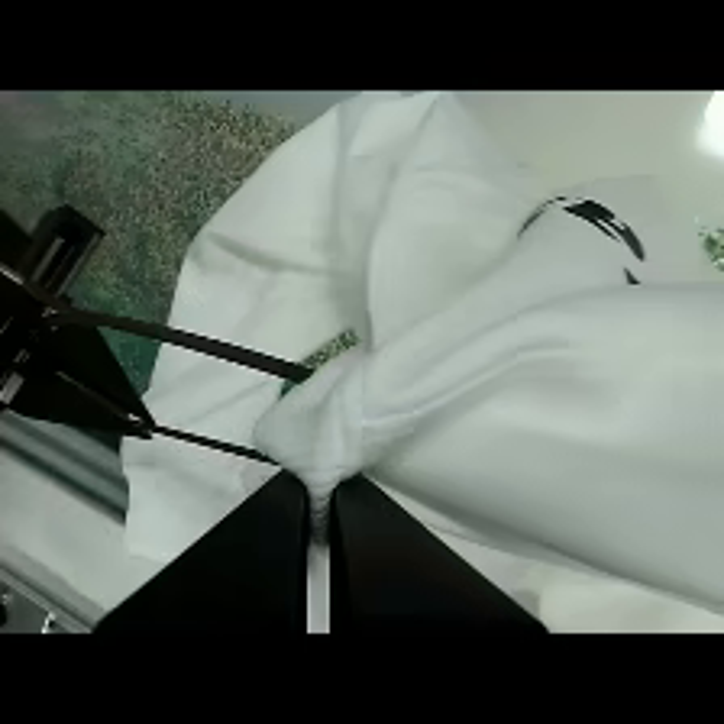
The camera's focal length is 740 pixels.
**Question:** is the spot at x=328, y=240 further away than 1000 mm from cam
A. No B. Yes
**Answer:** A

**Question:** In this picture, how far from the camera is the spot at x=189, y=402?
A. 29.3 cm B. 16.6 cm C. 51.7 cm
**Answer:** C

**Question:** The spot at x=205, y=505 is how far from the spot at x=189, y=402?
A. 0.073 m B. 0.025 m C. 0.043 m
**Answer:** A

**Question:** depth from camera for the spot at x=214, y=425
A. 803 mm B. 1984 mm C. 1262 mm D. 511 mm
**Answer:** D

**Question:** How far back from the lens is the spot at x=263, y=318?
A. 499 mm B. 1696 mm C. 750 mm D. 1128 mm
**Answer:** A

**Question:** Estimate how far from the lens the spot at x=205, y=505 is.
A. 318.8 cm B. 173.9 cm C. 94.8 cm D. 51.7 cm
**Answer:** D

